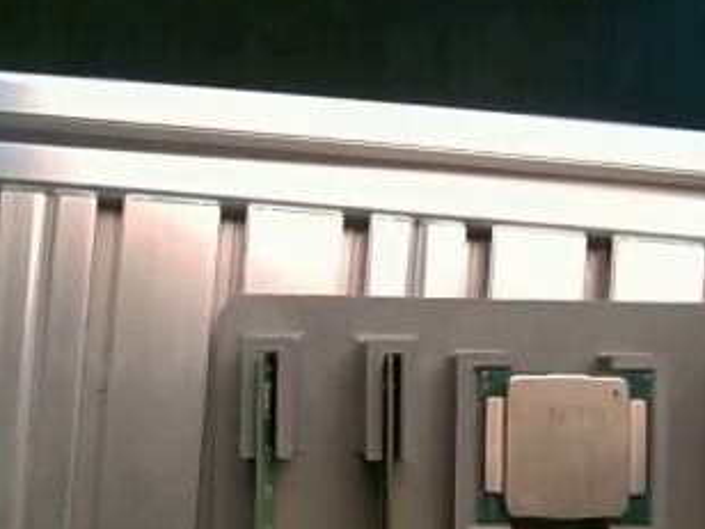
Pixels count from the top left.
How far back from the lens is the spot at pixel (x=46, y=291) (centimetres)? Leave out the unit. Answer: 29.1
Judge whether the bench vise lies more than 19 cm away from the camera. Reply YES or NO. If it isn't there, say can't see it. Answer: can't see it
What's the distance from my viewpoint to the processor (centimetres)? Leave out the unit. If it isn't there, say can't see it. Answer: 27.1
